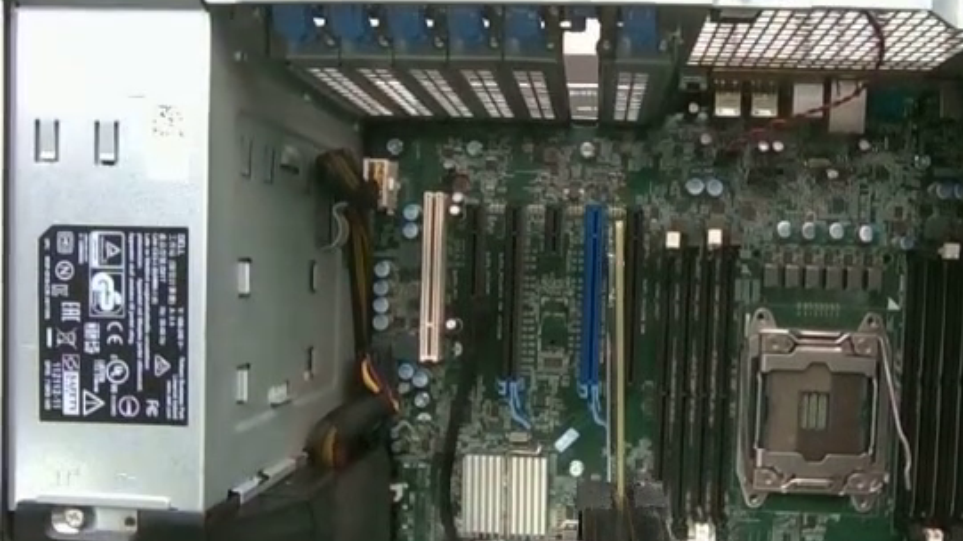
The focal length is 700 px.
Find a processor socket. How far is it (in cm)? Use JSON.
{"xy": [816, 388], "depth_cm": 35.7}
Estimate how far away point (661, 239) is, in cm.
36.1
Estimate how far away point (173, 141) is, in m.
0.223
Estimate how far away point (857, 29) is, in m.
0.269
